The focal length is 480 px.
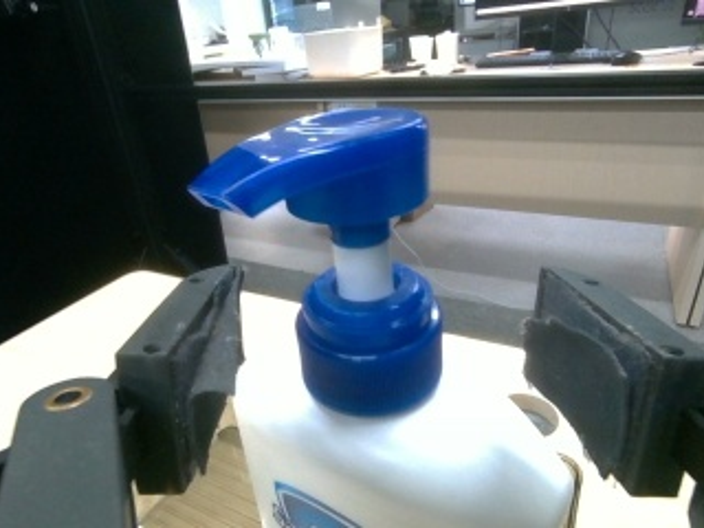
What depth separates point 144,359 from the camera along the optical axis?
6.7 cm

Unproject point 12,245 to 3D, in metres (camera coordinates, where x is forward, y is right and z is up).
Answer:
(1.227, -0.891, 0.049)

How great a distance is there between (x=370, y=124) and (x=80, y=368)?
50.1 cm

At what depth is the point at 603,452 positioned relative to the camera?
0.080 meters

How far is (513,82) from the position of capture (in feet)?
3.095

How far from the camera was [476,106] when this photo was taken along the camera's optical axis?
1.428 m

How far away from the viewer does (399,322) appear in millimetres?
107

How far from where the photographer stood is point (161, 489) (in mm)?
72

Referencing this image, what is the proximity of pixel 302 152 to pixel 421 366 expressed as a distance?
0.057 meters

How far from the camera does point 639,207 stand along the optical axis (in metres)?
1.373

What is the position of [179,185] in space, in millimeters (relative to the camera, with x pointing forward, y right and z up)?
(1413, -514, 233)

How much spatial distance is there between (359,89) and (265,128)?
0.797 meters

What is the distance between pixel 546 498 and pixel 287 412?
6.5cm

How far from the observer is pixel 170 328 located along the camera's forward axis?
7.4cm

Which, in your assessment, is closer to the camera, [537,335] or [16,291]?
[537,335]

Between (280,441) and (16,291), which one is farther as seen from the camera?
(16,291)

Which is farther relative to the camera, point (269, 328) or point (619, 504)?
point (269, 328)

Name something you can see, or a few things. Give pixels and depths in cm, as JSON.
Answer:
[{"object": "pump spout", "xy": [317, 166], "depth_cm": 8.4}, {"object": "pump bottle", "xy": [394, 441], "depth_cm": 11.0}, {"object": "blue collar", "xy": [368, 355], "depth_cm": 10.6}]
